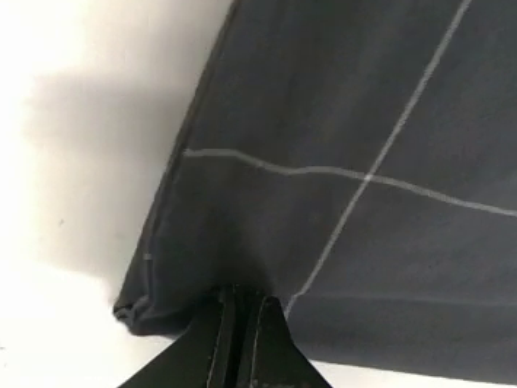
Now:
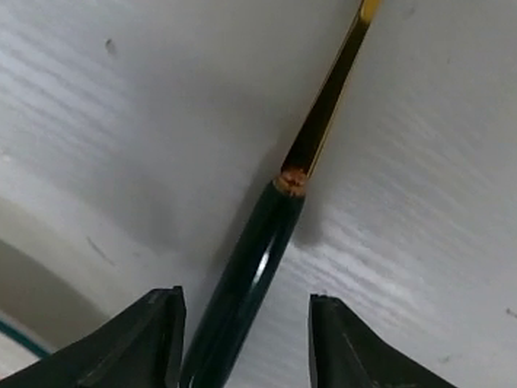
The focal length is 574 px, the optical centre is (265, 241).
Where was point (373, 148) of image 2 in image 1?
out of view
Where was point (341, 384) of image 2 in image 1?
on the gripper
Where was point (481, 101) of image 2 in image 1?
out of view
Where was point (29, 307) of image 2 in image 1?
out of view
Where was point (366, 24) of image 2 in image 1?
out of view
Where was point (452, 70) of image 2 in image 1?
out of view
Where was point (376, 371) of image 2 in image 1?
on the gripper
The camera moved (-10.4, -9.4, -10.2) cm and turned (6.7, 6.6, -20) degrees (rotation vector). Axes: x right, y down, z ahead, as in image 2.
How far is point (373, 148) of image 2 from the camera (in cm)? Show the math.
In image 1: out of view, so can't triangulate
Depth by eye ≈ 14.1 cm
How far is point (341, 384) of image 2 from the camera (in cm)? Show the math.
In image 1: it moves with the camera, so can't triangulate
Depth by eye ≈ 9.7 cm
